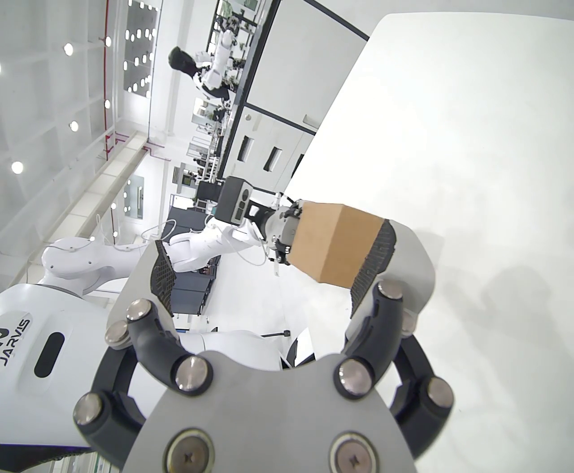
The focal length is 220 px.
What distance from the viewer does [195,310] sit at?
4.537m

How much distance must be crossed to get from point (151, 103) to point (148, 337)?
745.0 cm

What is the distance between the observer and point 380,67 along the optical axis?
0.449 metres

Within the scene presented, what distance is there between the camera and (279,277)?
2039 mm

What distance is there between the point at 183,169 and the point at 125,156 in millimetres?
1556

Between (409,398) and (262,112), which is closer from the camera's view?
(409,398)

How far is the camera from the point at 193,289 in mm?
4299

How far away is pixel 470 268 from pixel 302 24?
2.677ft

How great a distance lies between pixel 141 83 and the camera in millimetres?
5509

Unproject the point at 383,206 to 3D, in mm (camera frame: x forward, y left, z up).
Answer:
(371, -177, 37)

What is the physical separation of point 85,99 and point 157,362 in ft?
22.247

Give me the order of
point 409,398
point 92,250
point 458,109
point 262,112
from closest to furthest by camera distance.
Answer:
1. point 409,398
2. point 458,109
3. point 92,250
4. point 262,112

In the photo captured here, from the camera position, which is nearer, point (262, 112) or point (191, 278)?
point (262, 112)

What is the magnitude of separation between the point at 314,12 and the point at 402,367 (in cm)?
90.2

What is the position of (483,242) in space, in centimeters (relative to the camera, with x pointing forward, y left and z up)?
(22.7, -22.6, -1.6)

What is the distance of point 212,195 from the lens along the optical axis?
13.089ft

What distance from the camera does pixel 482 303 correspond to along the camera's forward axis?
0.706 ft

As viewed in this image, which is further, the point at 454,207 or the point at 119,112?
the point at 119,112

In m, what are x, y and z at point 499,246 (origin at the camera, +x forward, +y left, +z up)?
(0.211, -0.232, -0.020)

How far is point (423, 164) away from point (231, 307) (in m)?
3.302

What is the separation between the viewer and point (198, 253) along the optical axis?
1.879ft

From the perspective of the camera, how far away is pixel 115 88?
5218 millimetres

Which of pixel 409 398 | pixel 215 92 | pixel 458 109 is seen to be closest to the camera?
pixel 409 398
